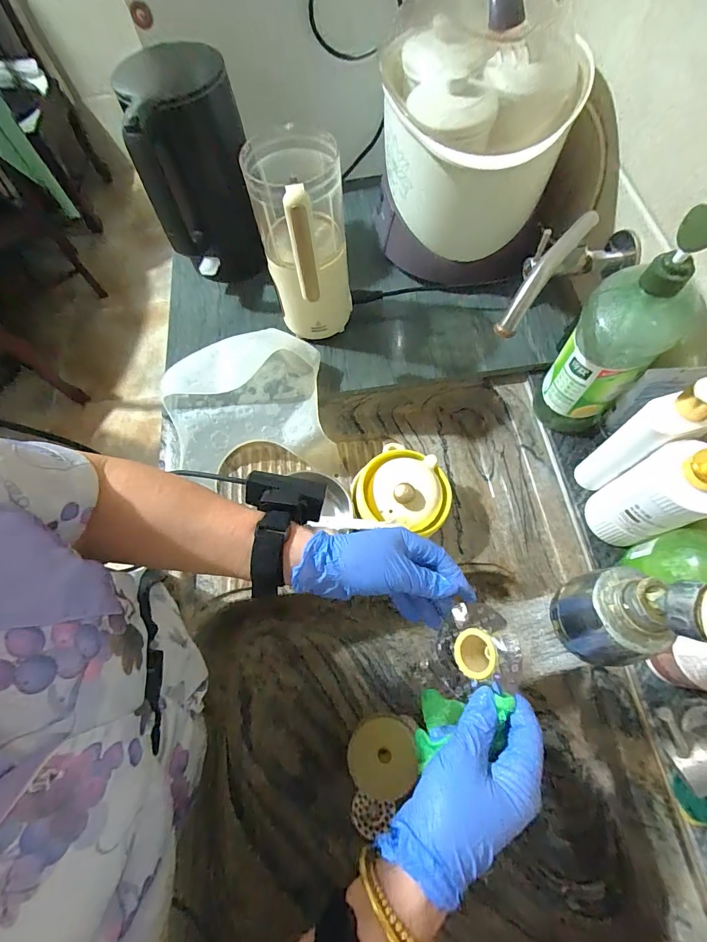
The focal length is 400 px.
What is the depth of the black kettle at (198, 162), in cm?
57.6
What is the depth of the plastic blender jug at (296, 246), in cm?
51.5
